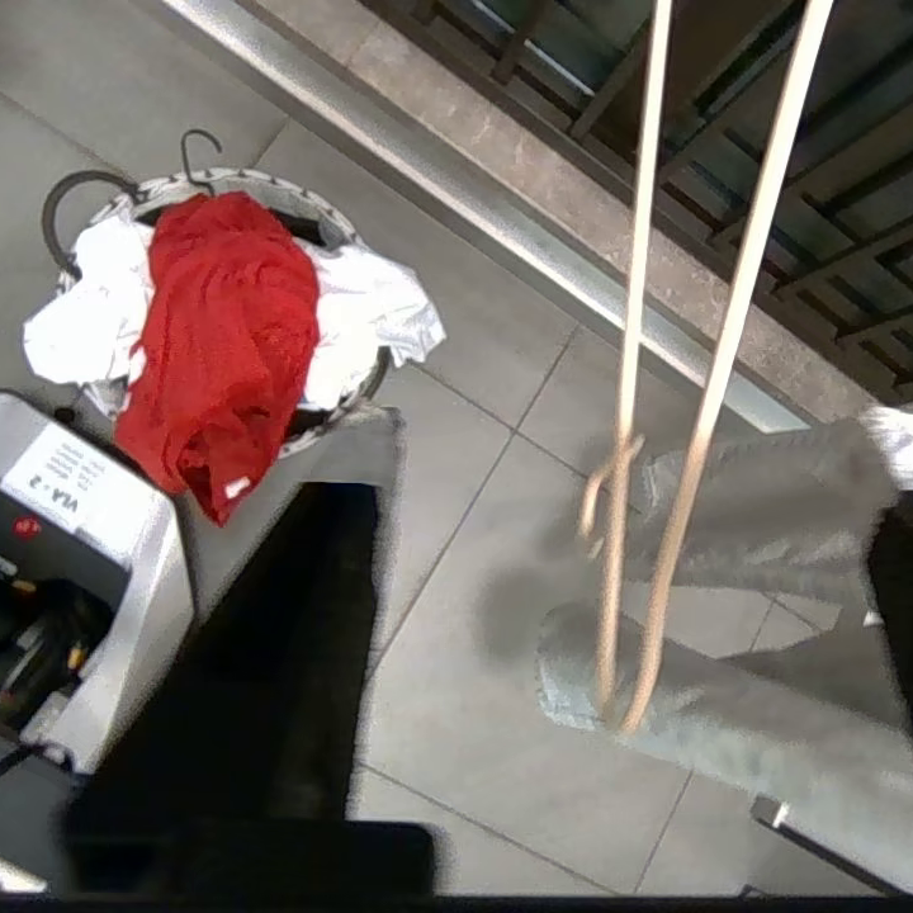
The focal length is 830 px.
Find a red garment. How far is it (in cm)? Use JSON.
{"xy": [230, 331], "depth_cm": 99.3}
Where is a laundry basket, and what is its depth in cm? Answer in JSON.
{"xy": [303, 211], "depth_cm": 110.0}
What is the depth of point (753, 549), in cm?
79.5
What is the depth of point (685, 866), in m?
1.598
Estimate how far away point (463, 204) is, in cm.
141.9
